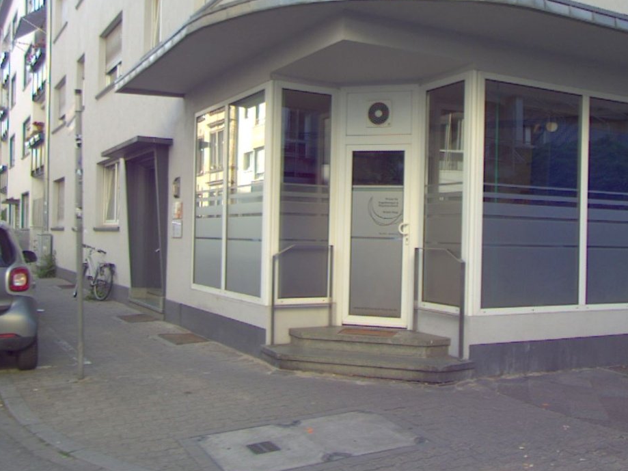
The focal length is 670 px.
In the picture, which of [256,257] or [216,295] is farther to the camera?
[216,295]

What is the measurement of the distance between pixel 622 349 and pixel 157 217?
683 centimetres

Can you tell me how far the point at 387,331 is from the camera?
738cm

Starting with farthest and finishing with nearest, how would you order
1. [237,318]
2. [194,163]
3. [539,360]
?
[194,163], [237,318], [539,360]

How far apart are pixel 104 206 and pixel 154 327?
6.57 m

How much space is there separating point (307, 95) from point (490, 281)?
3.51 metres

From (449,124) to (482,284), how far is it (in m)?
3.59

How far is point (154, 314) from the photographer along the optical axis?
10665mm

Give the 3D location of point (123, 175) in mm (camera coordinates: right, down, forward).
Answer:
(-3469, -1052, 12137)

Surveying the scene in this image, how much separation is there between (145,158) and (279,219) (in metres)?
5.19

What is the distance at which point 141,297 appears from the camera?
39.1ft

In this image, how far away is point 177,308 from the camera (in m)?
9.79

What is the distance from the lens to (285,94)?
9.00 metres

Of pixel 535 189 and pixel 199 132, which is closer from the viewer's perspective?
pixel 535 189

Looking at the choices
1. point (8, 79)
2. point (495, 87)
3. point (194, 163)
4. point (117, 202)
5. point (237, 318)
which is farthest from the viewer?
point (8, 79)

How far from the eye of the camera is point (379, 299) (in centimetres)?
772

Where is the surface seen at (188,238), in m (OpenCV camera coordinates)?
(-1.79, 0.03, 9.50)

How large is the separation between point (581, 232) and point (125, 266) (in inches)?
323

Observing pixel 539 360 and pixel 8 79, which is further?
pixel 8 79

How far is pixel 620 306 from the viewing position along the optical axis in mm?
7996

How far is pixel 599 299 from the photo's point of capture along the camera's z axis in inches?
308

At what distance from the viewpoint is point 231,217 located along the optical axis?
26.9ft

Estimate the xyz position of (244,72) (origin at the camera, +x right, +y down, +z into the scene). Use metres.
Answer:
(-0.82, -1.83, 7.83)
